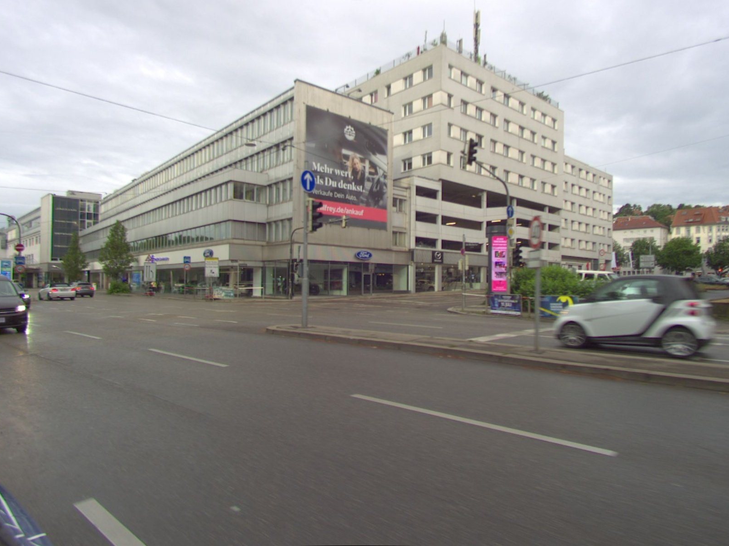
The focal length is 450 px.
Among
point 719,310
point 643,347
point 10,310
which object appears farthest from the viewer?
point 10,310

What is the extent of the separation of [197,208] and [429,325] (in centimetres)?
3896

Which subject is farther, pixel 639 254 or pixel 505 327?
pixel 639 254

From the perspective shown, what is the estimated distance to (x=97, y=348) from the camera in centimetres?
1006

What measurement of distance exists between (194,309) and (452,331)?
17.4 meters

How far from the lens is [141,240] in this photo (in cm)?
6161

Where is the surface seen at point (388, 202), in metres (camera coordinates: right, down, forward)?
(2.51, -7.13, 46.91)

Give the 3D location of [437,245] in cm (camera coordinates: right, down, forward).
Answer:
(826, -306, 5140)

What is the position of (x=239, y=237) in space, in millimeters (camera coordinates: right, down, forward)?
(-11499, -3166, 41854)

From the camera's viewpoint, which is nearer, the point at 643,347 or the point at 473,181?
the point at 643,347

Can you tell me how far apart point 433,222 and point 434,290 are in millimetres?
11519

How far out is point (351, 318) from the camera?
1823 cm

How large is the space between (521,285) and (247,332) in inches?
782

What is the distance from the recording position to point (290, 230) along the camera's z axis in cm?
4094

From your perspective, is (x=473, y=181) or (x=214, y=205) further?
(x=473, y=181)

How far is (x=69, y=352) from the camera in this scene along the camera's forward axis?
954cm

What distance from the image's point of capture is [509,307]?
67.4 ft

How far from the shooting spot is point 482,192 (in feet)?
189

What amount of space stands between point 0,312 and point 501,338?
14536 millimetres

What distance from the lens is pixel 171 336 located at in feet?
40.6

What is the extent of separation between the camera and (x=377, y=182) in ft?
150

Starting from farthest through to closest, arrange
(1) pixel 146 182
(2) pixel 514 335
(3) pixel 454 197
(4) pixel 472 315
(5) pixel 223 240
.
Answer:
(1) pixel 146 182 → (3) pixel 454 197 → (5) pixel 223 240 → (4) pixel 472 315 → (2) pixel 514 335

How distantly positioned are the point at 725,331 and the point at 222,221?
39.7m
